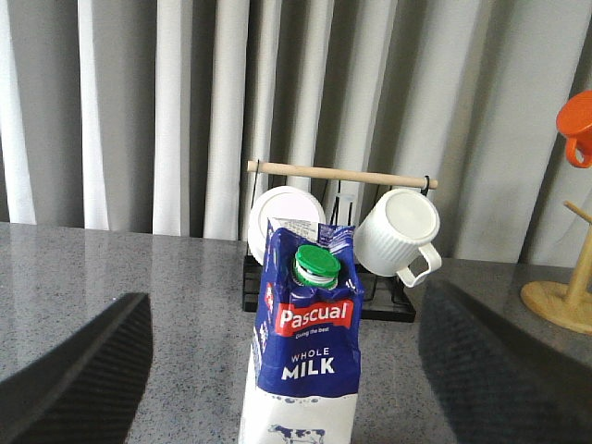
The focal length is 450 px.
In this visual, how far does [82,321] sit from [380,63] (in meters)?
0.515

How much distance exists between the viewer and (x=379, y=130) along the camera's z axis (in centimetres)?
74.1

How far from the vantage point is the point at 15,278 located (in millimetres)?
569

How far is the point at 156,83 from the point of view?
0.661 meters

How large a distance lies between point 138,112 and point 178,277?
26.2 cm

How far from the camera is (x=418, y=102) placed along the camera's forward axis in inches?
27.81

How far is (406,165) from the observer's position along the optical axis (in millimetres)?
740

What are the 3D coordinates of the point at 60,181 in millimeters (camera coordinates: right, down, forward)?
(-370, -34, 722)

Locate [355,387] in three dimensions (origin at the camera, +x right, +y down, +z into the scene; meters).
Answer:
(0.039, 0.120, 0.299)

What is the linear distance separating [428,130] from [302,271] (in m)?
0.495

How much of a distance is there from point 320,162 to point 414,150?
0.151 meters

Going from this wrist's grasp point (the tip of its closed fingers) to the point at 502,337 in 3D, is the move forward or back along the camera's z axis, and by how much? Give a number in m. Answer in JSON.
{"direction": "back", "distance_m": 0.032}

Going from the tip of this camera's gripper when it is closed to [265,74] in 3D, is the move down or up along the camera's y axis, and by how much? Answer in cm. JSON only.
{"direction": "up", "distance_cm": 21.7}

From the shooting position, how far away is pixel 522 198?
2.479 feet

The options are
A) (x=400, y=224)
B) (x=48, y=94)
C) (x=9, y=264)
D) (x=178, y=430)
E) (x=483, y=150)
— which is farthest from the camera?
(x=483, y=150)

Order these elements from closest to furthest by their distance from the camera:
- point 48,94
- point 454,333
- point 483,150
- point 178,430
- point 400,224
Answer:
1. point 454,333
2. point 178,430
3. point 400,224
4. point 48,94
5. point 483,150

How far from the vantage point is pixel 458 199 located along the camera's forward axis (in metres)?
0.795

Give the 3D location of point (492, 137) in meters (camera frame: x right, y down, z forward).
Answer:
(0.315, -0.106, 0.736)

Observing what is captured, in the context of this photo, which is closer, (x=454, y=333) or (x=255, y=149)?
(x=454, y=333)

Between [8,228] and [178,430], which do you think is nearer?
[178,430]

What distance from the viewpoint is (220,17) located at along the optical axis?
632mm

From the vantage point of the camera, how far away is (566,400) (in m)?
0.063

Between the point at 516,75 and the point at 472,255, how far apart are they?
30.5 centimetres

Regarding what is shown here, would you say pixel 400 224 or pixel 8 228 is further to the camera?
pixel 8 228

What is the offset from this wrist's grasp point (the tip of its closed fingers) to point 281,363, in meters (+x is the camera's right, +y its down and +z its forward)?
(-0.009, 0.065, 0.164)

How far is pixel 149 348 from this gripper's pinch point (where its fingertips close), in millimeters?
35

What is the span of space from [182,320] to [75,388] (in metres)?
0.475
